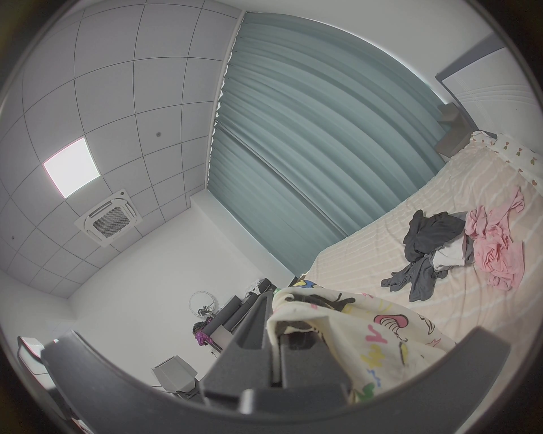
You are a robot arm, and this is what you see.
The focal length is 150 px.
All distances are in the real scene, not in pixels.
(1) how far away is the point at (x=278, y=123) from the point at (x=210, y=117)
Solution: 1.255 m.
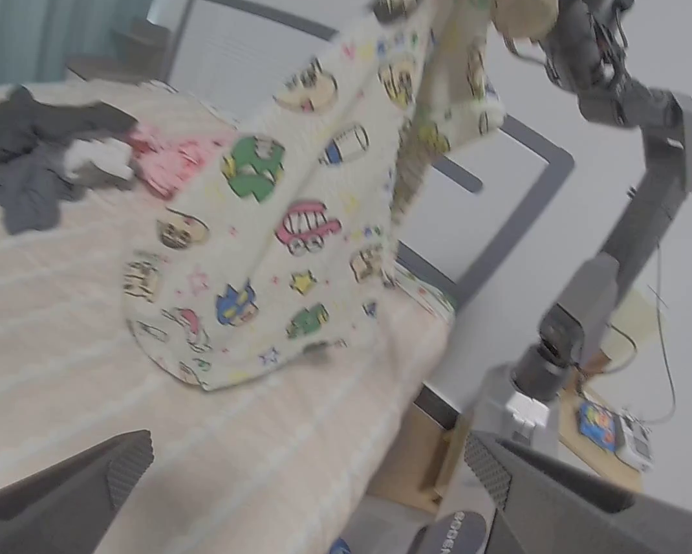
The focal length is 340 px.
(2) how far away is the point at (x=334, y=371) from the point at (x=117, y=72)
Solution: 1.472 m.
